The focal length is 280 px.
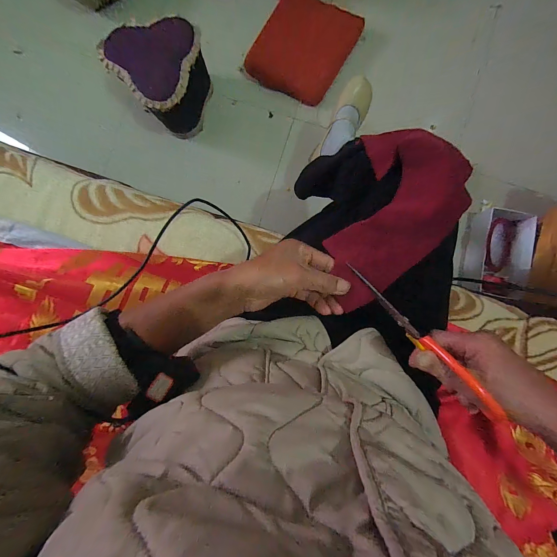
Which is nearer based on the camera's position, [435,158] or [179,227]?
[435,158]

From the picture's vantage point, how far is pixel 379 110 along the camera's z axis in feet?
4.208

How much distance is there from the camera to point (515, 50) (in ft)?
3.913

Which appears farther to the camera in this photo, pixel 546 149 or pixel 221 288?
pixel 546 149

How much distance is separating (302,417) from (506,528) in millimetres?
547

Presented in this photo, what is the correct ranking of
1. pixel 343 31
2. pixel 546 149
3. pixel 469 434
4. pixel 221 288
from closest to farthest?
pixel 221 288
pixel 469 434
pixel 343 31
pixel 546 149

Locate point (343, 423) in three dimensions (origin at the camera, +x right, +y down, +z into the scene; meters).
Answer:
(0.040, 0.089, 0.173)

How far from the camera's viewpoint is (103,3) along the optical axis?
1011mm

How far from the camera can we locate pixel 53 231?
0.548 m

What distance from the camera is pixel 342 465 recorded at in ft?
0.480

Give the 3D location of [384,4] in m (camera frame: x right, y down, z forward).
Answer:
(0.407, -1.050, 1.064)

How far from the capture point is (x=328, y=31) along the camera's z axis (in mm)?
936

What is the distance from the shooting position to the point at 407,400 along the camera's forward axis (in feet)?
1.068

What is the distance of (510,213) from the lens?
0.971 m

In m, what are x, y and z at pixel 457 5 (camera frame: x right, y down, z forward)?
(0.672, -1.025, 1.042)

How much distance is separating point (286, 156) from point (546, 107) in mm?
1243

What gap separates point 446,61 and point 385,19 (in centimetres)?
30.3

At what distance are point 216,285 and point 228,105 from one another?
0.962m

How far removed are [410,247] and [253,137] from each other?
886mm

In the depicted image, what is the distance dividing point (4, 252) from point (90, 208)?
6.12 inches

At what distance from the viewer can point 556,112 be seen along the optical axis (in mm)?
1266

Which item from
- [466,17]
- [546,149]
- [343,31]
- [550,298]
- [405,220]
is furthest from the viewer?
[546,149]

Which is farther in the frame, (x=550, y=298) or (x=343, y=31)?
(x=343, y=31)
